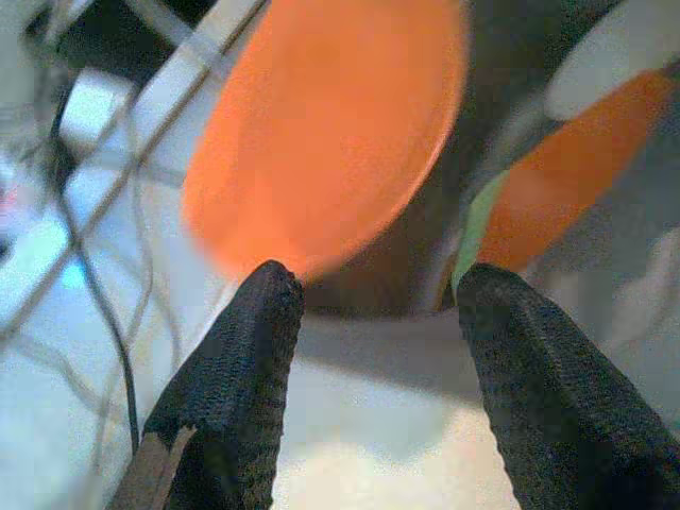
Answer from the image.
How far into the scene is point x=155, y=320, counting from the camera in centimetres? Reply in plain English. Roughly 46.7cm from the viewpoint.
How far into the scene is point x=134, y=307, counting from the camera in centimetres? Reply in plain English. Roughly 45.9cm from the viewpoint.
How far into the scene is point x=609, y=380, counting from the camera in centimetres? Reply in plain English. Roughly 6.3cm from the viewpoint.
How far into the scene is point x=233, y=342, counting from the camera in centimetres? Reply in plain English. Roughly 6.9cm from the viewpoint.
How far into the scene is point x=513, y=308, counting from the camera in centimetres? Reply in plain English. Roughly 7.8cm from the viewpoint.
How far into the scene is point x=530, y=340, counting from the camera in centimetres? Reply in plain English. Roughly 7.1cm from the viewpoint.
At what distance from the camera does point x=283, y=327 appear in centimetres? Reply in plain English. Maybe 8.2cm.
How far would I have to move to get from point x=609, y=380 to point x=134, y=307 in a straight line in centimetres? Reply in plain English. Estimated: 47.8cm.
